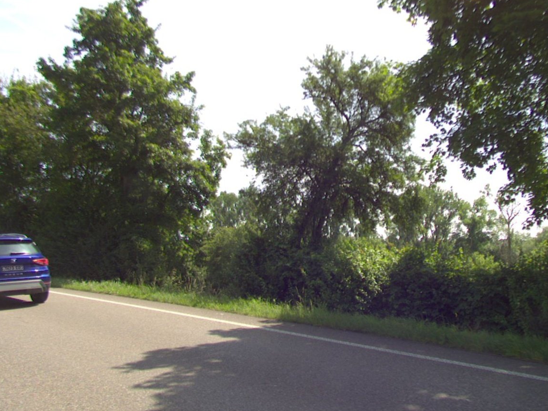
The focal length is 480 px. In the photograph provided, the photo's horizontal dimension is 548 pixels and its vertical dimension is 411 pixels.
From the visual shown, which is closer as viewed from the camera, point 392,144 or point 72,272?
point 72,272

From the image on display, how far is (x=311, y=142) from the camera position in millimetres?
12345

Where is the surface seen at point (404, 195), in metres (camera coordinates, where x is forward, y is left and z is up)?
(15.35, -4.28, 0.31)

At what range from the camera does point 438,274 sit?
374 inches

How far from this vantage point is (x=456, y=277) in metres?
9.37

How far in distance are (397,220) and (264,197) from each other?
15.8 feet

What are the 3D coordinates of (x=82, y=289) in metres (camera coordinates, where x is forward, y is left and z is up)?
(9.51, 3.69, -1.59)

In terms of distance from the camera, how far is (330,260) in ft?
39.3

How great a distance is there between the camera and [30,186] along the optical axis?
2321 centimetres

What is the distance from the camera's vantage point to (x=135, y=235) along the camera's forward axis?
16828 mm

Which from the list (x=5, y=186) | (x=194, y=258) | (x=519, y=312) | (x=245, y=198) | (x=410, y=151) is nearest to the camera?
(x=519, y=312)

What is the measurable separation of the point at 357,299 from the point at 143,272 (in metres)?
8.78

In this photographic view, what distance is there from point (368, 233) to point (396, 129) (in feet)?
13.3

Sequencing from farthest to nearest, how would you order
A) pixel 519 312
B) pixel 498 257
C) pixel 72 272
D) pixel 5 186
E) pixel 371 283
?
pixel 5 186, pixel 371 283, pixel 72 272, pixel 498 257, pixel 519 312

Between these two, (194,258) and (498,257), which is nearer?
(498,257)

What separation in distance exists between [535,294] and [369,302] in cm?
336

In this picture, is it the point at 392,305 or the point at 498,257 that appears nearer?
the point at 498,257

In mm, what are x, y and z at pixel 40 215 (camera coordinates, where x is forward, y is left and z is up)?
(20038, 9317, -390)

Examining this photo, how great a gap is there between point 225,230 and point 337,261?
111ft

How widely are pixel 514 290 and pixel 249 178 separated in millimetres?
9003

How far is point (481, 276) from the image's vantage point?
8838mm

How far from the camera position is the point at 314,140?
14308mm

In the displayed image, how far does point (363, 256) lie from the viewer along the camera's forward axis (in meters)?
10.4
